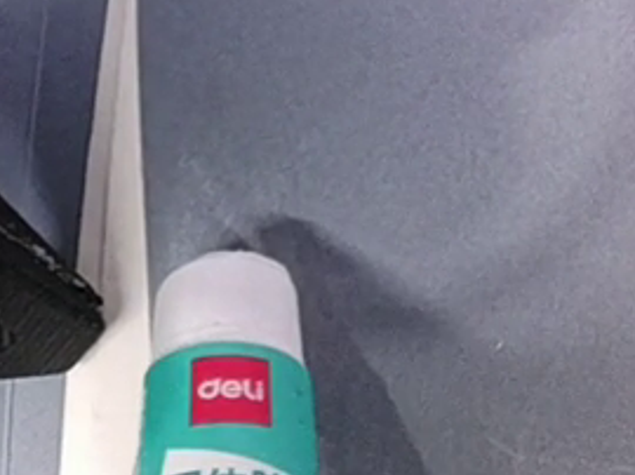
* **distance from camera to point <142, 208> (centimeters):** 13
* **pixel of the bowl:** Not in view
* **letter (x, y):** <109, 191>
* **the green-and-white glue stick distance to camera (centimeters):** 9
